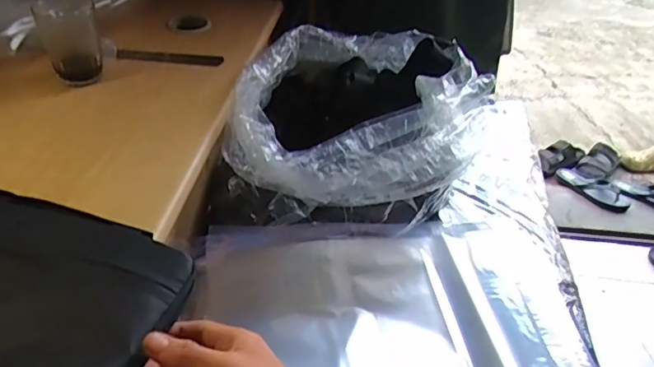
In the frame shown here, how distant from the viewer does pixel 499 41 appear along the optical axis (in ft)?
3.69

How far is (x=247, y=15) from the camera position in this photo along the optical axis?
2.813ft

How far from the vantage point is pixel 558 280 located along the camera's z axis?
2.220 feet

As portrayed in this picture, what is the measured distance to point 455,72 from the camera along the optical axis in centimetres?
71.4

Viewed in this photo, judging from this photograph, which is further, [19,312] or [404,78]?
[404,78]

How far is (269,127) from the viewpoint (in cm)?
60.0

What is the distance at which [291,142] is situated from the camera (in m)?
0.76

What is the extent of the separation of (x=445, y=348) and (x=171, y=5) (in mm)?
709

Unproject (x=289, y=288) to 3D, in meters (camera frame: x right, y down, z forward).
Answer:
(-0.044, 0.124, 0.603)

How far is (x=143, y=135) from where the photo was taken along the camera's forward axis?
58.3 cm

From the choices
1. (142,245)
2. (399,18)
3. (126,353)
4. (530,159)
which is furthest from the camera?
(399,18)

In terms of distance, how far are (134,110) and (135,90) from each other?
47 mm

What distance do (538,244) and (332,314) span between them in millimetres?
329

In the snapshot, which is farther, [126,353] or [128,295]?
[128,295]

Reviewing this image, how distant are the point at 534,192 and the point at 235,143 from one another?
19.95 inches

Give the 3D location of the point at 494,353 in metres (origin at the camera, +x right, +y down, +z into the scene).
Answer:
(0.176, 0.179, 0.539)

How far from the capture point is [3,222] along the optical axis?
42.7cm

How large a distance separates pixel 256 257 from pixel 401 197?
19.6 centimetres

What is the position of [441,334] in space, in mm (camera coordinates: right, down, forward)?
(124, 165, 558)

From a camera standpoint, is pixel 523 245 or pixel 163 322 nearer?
pixel 163 322

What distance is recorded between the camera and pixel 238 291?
58.6cm

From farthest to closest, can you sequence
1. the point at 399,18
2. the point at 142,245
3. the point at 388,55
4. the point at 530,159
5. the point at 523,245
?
1. the point at 399,18
2. the point at 530,159
3. the point at 388,55
4. the point at 523,245
5. the point at 142,245

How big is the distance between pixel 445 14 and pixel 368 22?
0.15 metres
